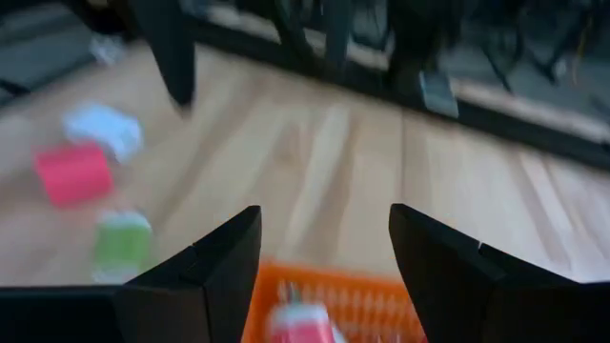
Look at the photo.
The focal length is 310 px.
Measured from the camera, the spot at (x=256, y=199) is 27cm away.
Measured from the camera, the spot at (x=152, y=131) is 30cm away.
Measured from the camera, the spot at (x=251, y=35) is 48cm away.
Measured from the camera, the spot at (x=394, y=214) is 10cm away.
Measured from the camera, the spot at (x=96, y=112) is 27cm away.
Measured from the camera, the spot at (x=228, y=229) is 9cm away.
